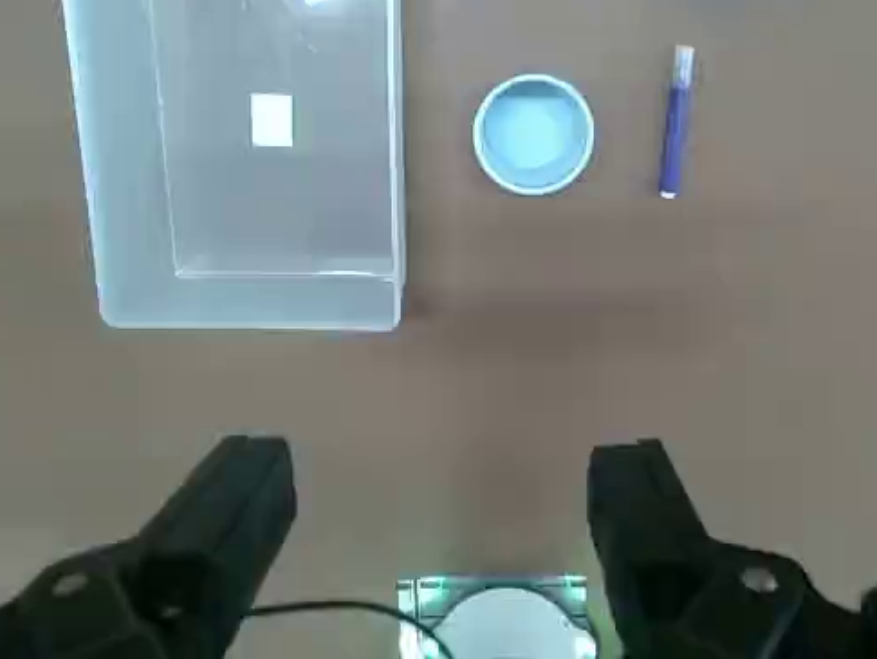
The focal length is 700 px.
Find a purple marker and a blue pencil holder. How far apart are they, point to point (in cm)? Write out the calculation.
Purple marker: at (675, 125), depth ≈ 60.6 cm
Blue pencil holder: at (535, 134), depth ≈ 61.4 cm
Offset in the image plane ≈ 12.2 cm
Depth offset = 61.4 - 60.6 = 0.8 cm
Distance = √(offset in the image plane² + depth offset²) = √(12.2² + 0.8²) = 12.2 cm
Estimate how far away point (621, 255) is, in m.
0.642
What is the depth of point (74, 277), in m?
0.650
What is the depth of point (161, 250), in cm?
63.1
